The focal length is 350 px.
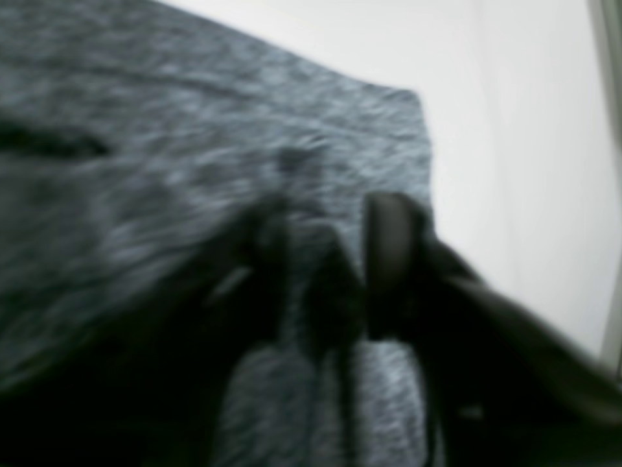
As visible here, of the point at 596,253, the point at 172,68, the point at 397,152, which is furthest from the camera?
the point at 596,253

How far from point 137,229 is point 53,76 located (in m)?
0.039

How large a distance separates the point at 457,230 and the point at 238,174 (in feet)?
0.462

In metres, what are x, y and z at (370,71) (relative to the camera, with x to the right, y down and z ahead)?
(0.026, -0.071, 0.153)

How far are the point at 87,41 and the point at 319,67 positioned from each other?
75 millimetres

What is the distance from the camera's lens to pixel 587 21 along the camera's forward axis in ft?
1.113

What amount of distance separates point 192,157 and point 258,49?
44 mm

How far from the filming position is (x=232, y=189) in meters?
0.107

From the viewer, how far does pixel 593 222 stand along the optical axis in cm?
37.9

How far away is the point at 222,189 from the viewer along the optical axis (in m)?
0.105

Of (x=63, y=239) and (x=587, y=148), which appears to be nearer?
(x=63, y=239)

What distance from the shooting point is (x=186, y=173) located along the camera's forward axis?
0.330 ft

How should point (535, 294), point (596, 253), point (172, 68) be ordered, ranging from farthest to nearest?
point (596, 253) > point (535, 294) > point (172, 68)

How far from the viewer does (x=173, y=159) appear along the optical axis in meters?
0.100

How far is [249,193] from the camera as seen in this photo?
0.108 m

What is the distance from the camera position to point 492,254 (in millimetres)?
229

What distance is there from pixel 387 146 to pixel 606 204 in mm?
415

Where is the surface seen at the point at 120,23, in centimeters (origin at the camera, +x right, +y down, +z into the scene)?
(-4.9, -5.4, 9.4)

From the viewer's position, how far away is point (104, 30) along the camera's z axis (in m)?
0.092

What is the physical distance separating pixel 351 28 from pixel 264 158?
7.3 centimetres

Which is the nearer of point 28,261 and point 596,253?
point 28,261

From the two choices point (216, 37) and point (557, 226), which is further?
point (557, 226)

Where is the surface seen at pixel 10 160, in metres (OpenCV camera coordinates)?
(-0.060, -0.014, 0.073)
